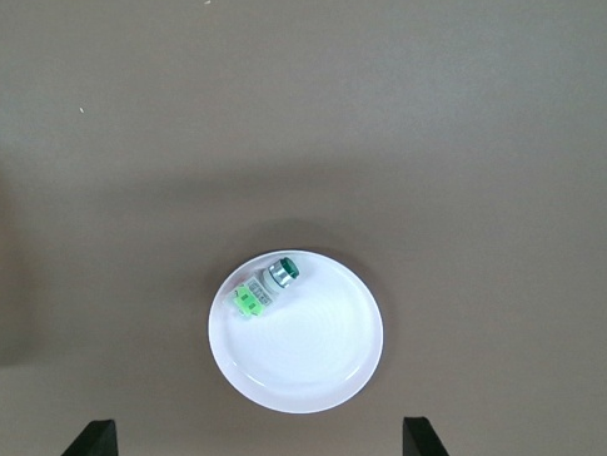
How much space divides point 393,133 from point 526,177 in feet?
0.434

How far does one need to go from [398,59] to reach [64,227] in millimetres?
386

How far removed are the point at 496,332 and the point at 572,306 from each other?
0.255 feet

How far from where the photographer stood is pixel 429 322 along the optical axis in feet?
1.650

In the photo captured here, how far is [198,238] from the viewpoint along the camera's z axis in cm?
50.8

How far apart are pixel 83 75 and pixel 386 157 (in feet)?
1.024

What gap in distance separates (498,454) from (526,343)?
0.134 m

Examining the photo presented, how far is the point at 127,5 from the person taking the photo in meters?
0.468

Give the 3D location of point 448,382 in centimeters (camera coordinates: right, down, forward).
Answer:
(15.5, 16.6, 51.4)

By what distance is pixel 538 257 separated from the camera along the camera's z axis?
0.479 meters

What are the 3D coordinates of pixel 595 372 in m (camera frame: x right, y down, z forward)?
(0.301, 0.150, 0.497)

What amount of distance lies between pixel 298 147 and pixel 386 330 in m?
0.210

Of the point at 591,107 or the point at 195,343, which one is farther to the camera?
the point at 195,343

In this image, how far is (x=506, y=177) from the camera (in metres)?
0.467

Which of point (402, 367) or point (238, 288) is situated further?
point (402, 367)

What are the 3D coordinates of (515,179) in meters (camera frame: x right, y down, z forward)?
(0.201, -0.046, 0.467)

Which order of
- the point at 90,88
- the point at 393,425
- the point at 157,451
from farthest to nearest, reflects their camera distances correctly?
the point at 157,451 → the point at 393,425 → the point at 90,88

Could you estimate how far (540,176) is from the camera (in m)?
0.464

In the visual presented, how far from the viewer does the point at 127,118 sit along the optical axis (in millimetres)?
489

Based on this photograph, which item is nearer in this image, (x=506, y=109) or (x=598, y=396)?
(x=506, y=109)

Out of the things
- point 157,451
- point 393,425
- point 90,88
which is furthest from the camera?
point 157,451

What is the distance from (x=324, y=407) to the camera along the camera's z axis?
51.9 centimetres

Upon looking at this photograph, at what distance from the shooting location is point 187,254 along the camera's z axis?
1.682 ft
